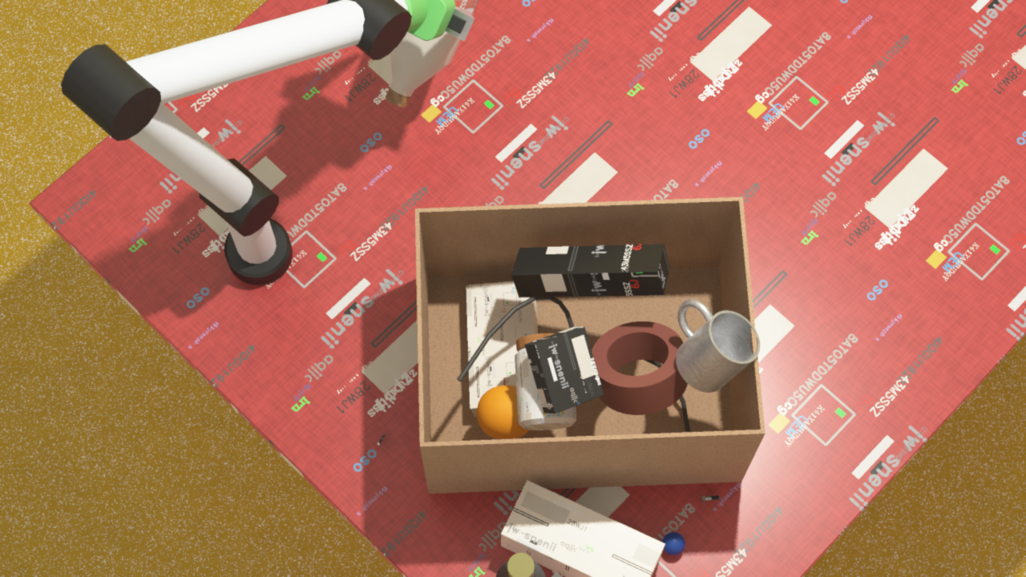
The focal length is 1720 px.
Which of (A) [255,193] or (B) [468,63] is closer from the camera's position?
(A) [255,193]

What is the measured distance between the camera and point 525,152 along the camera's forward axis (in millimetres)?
2363

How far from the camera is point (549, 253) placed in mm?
2117

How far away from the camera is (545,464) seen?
2080mm

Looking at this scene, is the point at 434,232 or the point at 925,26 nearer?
the point at 434,232

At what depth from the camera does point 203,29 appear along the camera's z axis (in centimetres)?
333.9

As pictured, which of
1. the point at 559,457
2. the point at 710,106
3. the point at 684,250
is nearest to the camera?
the point at 559,457

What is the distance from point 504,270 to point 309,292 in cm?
26.2

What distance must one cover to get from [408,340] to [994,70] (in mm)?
906

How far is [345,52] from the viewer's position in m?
2.419

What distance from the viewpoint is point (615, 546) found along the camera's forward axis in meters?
2.097

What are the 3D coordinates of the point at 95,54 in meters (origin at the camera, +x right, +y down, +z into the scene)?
(-0.413, -0.232, 1.702)

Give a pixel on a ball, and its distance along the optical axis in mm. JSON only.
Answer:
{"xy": [673, 543], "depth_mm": 2139}

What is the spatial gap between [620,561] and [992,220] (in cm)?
71.0

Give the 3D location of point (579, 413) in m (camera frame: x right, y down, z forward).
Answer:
(0.087, 0.162, 2.226)

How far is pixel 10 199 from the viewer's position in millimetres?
3209

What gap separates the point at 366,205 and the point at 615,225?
375 millimetres

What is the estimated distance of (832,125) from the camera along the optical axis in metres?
2.378
